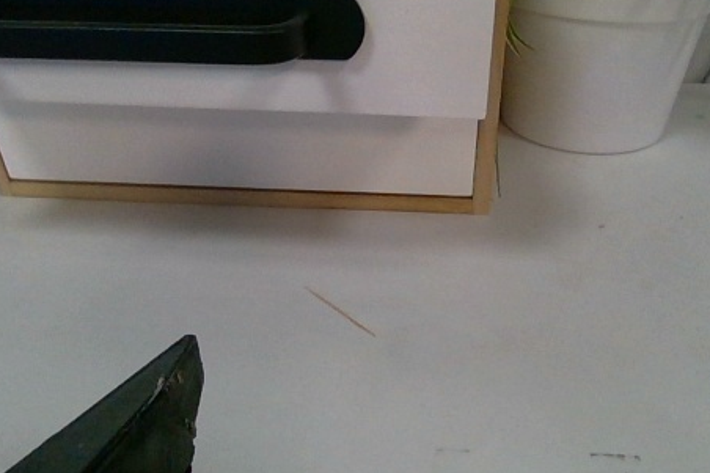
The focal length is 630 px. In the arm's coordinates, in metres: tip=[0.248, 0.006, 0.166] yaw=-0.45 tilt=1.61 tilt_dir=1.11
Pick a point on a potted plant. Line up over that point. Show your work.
Potted plant: at (607, 62)
Spot straight below the gripper: below the image
Gap right in the image ≈ 0.150 m
Gap up in the image ≈ 0.382 m
Image right, in the arm's axes = (cos(yaw), sin(yaw)) = (cos(-0.45), sin(-0.45)) = (0.900, -0.435)
Image up, in the arm's axes = (-sin(yaw), cos(yaw)) = (0.435, 0.900)
Move = gap right × image right + gap up × image up = 0.150 × (0.900, -0.435) + 0.382 × (0.435, 0.900) = (0.301, 0.279) m
New position = tip + move = (0.248, 0.006) + (0.301, 0.279) = (0.549, 0.285) m
Distance to move = √(0.301² + 0.279²) = 0.410 m
Already lined up (within 0.02 m)? 0.410 ≥ 0.02, so no
